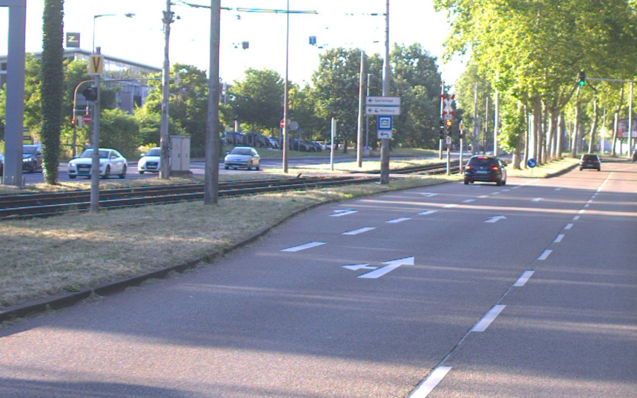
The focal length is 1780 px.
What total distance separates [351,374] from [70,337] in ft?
9.28

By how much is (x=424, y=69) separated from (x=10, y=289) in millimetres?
54607

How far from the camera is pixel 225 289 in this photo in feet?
64.3

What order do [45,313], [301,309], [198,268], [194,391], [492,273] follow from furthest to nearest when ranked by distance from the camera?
[492,273] → [198,268] → [301,309] → [45,313] → [194,391]

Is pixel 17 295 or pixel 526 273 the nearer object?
pixel 17 295

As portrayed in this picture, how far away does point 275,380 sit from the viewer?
478 inches

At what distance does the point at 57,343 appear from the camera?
1375 cm

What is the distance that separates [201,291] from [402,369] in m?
6.67

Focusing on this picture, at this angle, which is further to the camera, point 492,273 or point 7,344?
point 492,273

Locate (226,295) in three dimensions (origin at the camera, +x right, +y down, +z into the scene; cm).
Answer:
(-98, 102, 1888)

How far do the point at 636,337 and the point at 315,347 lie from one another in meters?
3.43

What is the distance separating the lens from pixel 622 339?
1579cm

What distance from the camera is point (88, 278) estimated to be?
18.4 meters

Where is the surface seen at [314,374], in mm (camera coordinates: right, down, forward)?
(-30, 1223, 12479)

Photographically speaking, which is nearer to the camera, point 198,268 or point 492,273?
point 198,268

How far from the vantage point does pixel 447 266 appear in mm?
25129

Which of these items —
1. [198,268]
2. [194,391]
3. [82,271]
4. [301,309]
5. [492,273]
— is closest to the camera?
[194,391]

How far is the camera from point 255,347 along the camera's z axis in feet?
46.0

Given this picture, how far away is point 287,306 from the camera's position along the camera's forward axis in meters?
17.8

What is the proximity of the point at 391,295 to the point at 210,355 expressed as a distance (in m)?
6.50

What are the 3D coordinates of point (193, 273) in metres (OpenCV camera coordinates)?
(-1.52, 0.91, 21.63)

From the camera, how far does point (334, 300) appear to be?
18641 mm

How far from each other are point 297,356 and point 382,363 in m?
0.71
